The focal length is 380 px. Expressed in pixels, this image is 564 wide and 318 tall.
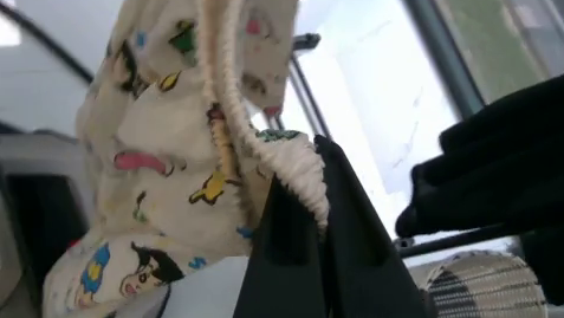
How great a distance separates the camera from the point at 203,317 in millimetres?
851

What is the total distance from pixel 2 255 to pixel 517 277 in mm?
820

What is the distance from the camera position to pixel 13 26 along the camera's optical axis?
34.10 inches

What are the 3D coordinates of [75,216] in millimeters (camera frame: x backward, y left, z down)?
(-646, 354, 99)

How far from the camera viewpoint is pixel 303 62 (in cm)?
124.2

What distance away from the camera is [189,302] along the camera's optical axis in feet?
2.785

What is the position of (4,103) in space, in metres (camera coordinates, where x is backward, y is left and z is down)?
(-0.802, 0.595, -0.119)

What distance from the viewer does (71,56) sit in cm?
89.7

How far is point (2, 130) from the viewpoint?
638mm

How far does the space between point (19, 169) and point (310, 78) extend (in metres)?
0.849

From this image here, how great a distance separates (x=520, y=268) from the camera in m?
0.732

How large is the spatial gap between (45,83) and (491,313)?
1.078 metres

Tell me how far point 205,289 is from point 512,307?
634 mm

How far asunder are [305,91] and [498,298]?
747 millimetres

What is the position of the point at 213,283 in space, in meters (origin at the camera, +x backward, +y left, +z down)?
(-0.882, 0.158, 0.287)

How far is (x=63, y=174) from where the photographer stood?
65.0 centimetres

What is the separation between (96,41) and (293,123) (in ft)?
1.850

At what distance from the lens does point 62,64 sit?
0.884 m
